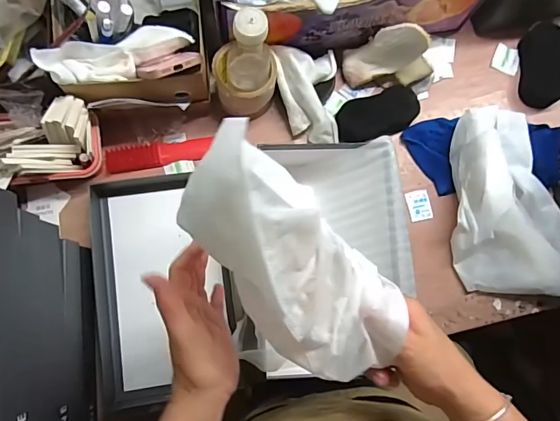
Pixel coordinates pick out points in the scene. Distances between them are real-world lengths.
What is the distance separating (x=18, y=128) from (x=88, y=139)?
91mm

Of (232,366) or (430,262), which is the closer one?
(232,366)

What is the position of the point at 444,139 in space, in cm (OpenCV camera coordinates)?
(25.8, -11.1, 66.9)

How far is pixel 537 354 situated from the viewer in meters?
1.211

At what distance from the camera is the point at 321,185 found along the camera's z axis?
1.958ft

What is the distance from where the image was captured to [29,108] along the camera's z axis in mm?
573

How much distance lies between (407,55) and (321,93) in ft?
0.440

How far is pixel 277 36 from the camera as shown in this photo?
626 millimetres

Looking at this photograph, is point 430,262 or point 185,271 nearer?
point 185,271

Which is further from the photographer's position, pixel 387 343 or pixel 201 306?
pixel 201 306

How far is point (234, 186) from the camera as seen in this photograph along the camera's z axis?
259mm

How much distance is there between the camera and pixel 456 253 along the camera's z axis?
2.051 feet

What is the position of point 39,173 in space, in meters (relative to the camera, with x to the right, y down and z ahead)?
(-0.324, -0.049, 0.575)

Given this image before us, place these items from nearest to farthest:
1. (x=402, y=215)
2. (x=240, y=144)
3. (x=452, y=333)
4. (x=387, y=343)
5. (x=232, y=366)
(x=240, y=144) → (x=387, y=343) → (x=232, y=366) → (x=402, y=215) → (x=452, y=333)

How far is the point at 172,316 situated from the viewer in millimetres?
337

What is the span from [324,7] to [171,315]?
0.420m

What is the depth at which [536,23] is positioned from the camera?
0.694m

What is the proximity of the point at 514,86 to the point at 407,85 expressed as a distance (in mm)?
200

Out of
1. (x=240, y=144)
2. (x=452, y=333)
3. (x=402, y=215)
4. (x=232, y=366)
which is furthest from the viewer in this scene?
(x=452, y=333)

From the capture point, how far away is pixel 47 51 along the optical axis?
1.669ft

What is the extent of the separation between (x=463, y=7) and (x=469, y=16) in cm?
4.5

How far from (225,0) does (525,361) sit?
1.272 m

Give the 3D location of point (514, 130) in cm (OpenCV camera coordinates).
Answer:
(34.7, -11.8, 63.1)
